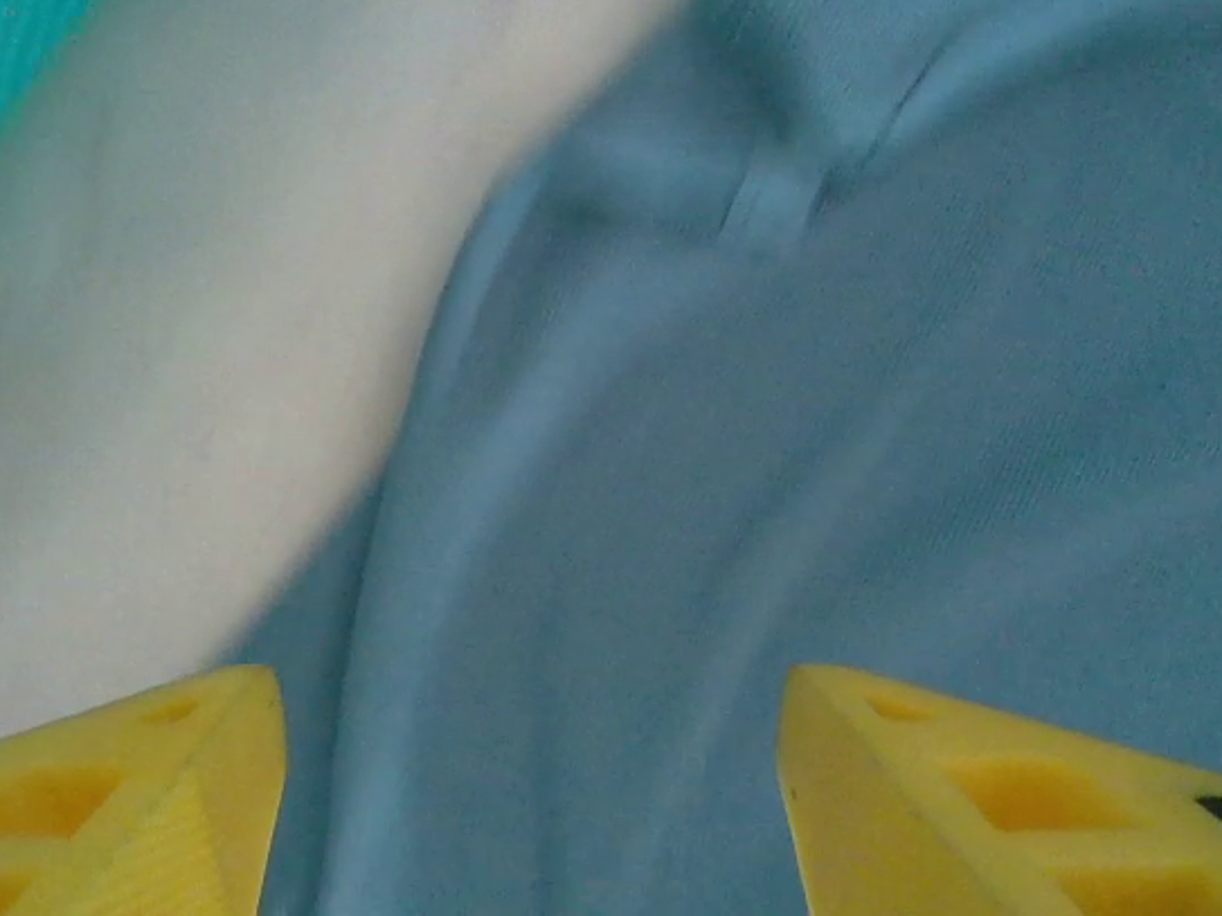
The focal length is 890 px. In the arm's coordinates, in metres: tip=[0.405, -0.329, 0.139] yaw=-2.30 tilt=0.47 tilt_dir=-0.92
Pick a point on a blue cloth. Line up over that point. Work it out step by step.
Blue cloth: pixel (842, 354)
Going straight down, the gripper lands at: (478, 530)
Gap right in the picture ≈ 0.088 m
Gap up in the picture ≈ 0.041 m
Picture right, in the arm's axes = (cos(yaw), sin(yaw)) = (cos(-2.30), sin(-2.30)) = (-0.666, -0.746)
Picture up, in the arm's axes = (-sin(yaw), cos(yaw)) = (0.746, -0.666)
Move = gap right · picture right + gap up · picture up = 0.088 · (-0.666, -0.746) + 0.041 · (0.746, -0.666) = (-0.028, -0.093) m
Target = tip + move = (0.405, -0.329) + (-0.028, -0.093) = (0.377, -0.422) m
Distance to move = √((-0.028)² + (-0.093)²) = 0.097 m
Already lined up (within 0.02 m)? 0.097 ≥ 0.02, so no
